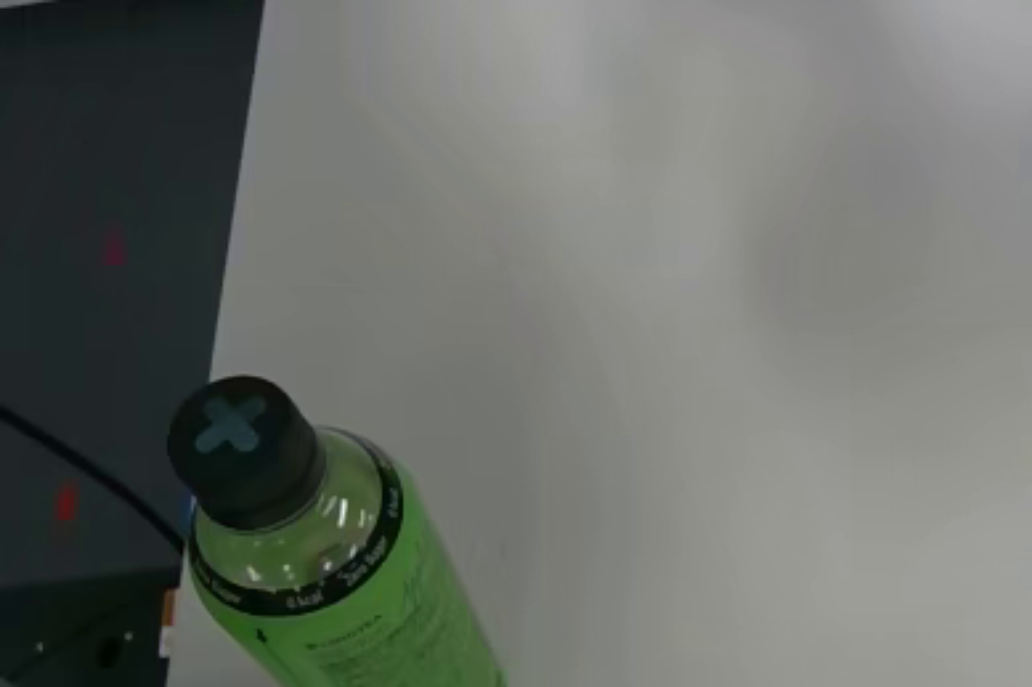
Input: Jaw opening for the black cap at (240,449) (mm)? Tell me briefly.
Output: For the black cap at (240,449), the width is 29 millimeters.
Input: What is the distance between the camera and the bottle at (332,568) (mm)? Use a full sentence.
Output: From the look of it, the bottle at (332,568) is 259 millimeters from the camera.
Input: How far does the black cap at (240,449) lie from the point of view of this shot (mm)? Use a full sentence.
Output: In camera coordinates, the black cap at (240,449) has a depth of 232 millimeters.
